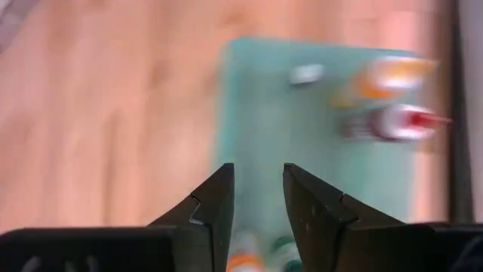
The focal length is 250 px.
how much to move the arm left or right and up or down so it lines up with the orange bottle at pixel <385, 75>
In centimetres, please.

10.5cm to the right and 3.2cm up to line up with the orange bottle at pixel <385, 75>.

Sideways distance, fingertips to the red bottle at pixel <396, 120>? In centimetres, please.

Looks like 11.4cm to the right.

What's the approach distance from the fingertips to the orange bottle at pixel <385, 75>? In centimetres, please.

10.6cm or so.

If the hand keeps moving straight where it points, how far until the fingertips are level with the red bottle at pixel <396, 120>? In centimetres, please.

9.2cm forward.

